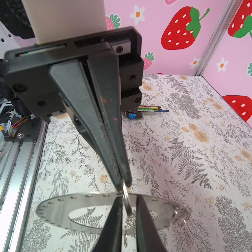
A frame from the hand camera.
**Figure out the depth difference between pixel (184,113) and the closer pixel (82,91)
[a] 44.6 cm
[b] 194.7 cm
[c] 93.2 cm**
[a] 44.6 cm

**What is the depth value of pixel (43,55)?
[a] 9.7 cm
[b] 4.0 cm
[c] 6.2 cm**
[a] 9.7 cm

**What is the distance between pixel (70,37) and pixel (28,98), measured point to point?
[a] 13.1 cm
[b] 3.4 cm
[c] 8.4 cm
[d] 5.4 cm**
[d] 5.4 cm

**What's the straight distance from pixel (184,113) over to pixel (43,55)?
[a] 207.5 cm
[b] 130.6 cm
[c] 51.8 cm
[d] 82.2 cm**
[c] 51.8 cm

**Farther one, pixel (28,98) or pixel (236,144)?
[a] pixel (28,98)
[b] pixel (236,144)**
[b] pixel (236,144)

